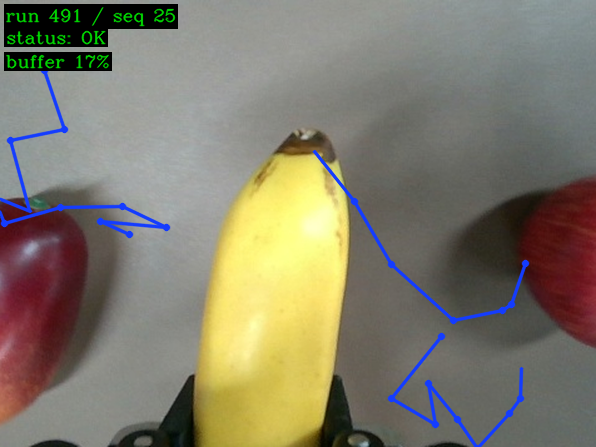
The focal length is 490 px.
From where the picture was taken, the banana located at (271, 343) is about 12.3 cm away.
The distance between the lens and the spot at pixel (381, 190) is 23.8 cm.
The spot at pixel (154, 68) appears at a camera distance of 22.8 cm.
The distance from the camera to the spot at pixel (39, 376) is 21.5 cm.
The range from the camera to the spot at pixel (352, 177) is 23.7 cm.
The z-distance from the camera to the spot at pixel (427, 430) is 26.0 cm.
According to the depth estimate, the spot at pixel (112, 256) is 24.3 cm from the camera.
